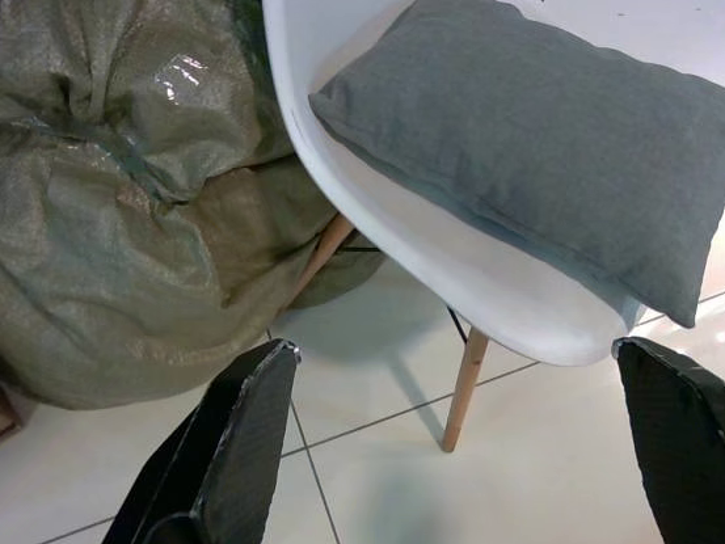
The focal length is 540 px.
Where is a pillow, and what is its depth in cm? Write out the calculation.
Pixel: (560, 143)
Endpoints: (370, 50), (722, 214)
Apparent span = √((722 − 370)² + (214 − 50)²) = 388 px
Physical span ≈ 37.7 cm
Distance from the camera = focal length × physical span / apparent span = 540 × 37.7 / 388 = 52.5 cm
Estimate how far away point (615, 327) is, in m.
0.548
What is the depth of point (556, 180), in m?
0.486
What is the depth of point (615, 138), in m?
0.493
